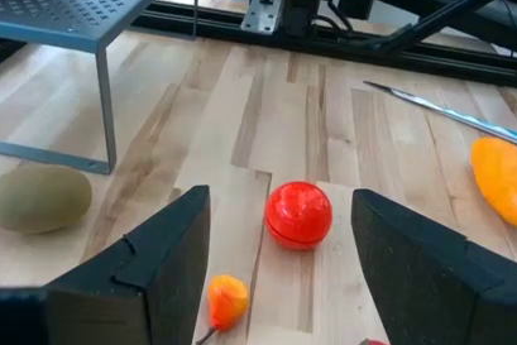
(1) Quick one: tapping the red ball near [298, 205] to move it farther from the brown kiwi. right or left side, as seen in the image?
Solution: left
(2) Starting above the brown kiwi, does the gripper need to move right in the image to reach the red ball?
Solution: yes
